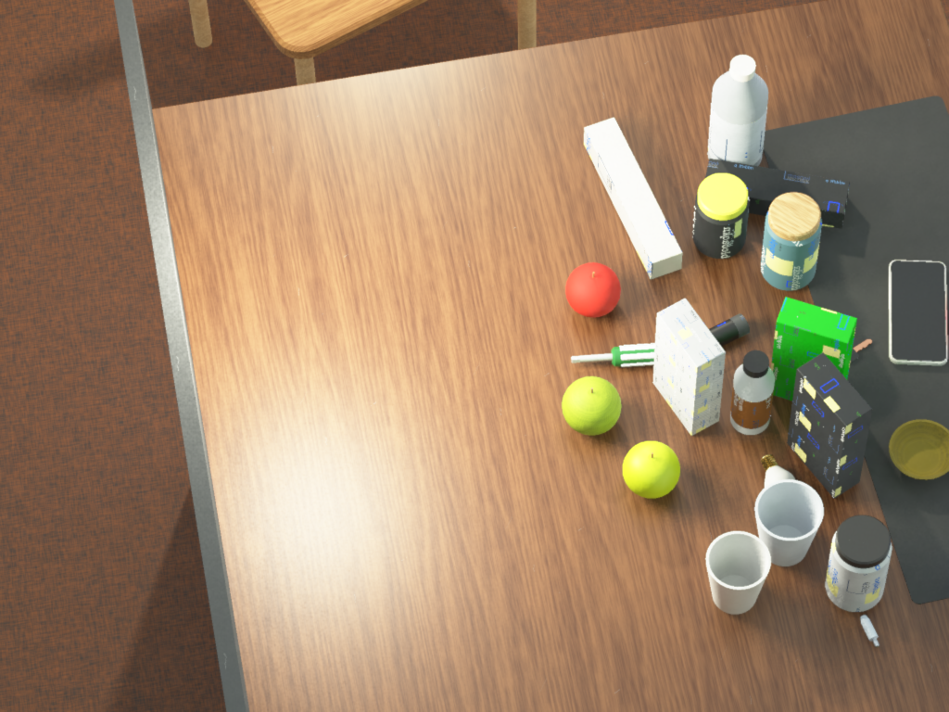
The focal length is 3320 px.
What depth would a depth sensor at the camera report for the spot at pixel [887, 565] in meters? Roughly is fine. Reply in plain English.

I'd estimate 3.7 m.

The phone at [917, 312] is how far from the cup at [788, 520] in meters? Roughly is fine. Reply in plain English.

0.3 m

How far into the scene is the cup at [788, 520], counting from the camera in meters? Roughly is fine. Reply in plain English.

It's about 3.9 m away.

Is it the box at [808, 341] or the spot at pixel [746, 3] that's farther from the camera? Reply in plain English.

Looks like the spot at pixel [746, 3].

